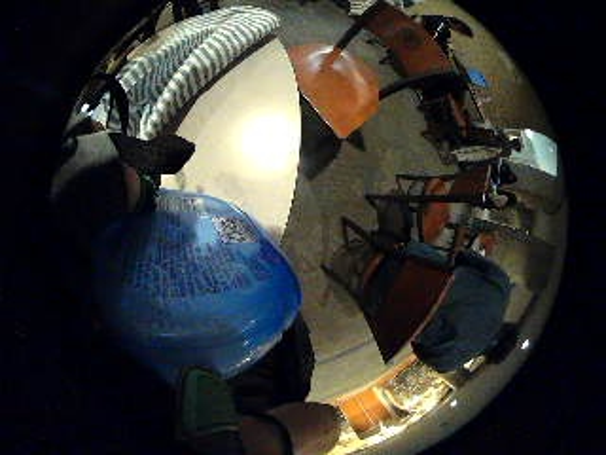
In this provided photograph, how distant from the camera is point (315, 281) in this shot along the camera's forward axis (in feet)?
3.687

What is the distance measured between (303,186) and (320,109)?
0.556 metres

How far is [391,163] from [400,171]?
0.145 meters

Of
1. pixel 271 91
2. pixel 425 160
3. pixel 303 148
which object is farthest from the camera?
pixel 425 160

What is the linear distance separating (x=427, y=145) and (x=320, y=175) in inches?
56.69

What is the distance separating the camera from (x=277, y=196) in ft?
0.508

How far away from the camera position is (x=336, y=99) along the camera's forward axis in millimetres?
418

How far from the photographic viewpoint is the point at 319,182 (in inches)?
37.92

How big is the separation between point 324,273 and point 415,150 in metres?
1.535

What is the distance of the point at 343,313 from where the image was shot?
1.306 metres

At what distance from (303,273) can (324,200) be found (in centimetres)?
59.1

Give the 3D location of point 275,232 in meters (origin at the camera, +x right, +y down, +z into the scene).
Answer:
(-0.037, 0.015, 0.161)

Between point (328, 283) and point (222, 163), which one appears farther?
point (328, 283)

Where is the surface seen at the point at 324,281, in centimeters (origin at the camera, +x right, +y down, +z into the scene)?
(14.6, 52.9, 114.9)

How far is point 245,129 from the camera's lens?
0.432 feet

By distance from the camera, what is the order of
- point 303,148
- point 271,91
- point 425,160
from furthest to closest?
point 425,160
point 303,148
point 271,91

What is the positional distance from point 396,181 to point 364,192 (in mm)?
400

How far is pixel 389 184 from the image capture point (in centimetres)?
113.9

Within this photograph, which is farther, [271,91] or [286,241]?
[286,241]

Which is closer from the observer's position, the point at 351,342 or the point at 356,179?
the point at 356,179

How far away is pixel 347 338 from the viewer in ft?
4.805

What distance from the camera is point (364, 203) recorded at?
1.102 meters

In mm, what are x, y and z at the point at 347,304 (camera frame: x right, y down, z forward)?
(349, 745, 1109)
